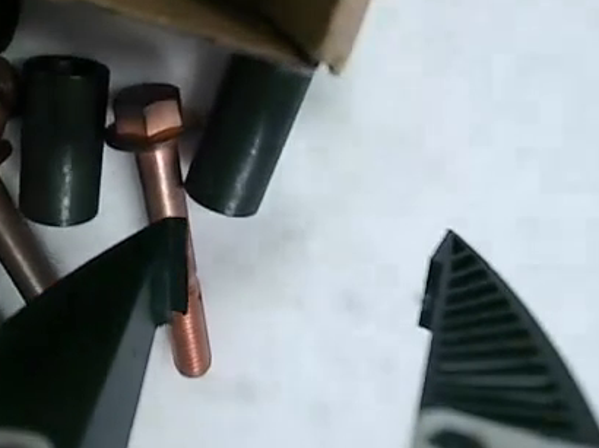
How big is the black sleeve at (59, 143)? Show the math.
Real size ≈ 3.7 cm
Edge pixels: (52, 225), (67, 56)
Apparent size = √((67 - 52)² + (225 - 56)²) = 170 px
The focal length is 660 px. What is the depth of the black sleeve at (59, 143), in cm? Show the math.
Depth = focal length · real size / apparent size = 660 · 3.7 / 170 = 14.4 cm
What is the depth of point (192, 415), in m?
0.175
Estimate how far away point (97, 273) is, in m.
0.114
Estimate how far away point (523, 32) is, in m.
0.139
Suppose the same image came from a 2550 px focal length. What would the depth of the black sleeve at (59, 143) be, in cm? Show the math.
Depth = focal length · real size / apparent size = 2550 · 3.7 / 170 = 55.5 cm
